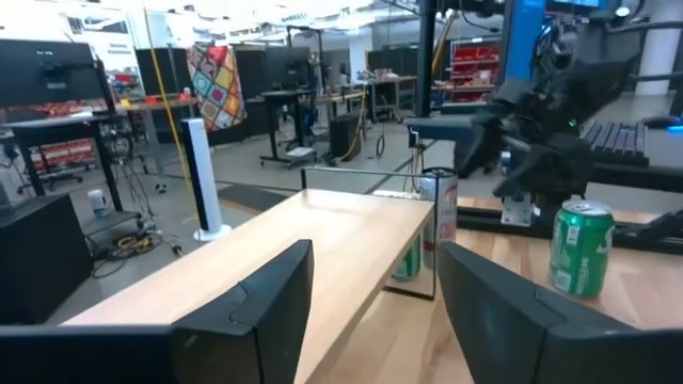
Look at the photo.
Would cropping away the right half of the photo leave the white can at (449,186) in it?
no
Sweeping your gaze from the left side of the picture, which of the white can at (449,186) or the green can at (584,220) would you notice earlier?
the white can
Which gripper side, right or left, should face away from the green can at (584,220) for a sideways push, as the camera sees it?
left
